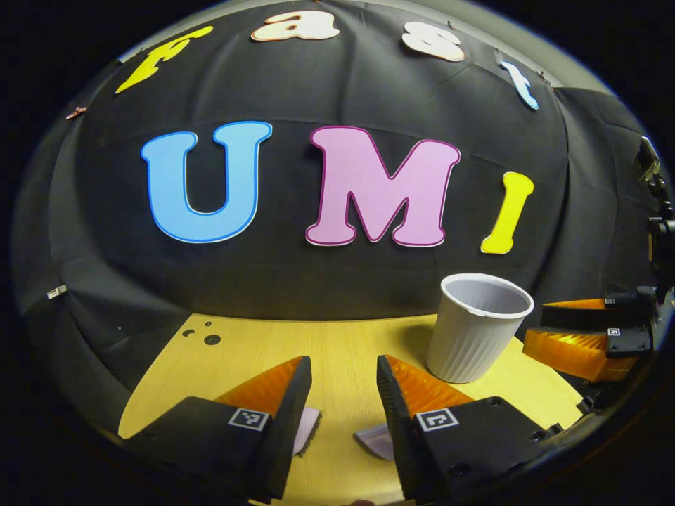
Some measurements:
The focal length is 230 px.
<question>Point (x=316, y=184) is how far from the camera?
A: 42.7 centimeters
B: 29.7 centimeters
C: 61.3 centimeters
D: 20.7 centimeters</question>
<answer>A</answer>
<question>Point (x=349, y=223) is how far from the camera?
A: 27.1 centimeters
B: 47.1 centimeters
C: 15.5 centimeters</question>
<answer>B</answer>
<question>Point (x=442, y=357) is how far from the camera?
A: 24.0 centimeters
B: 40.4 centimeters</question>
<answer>B</answer>
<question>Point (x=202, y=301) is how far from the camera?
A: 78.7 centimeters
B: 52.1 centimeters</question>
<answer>B</answer>
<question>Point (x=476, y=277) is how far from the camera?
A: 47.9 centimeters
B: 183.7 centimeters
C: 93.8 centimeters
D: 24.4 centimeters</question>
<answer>A</answer>
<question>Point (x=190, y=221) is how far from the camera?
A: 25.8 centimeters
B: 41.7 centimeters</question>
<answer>B</answer>
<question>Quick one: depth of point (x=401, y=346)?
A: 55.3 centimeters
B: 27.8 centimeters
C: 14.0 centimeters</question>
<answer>A</answer>
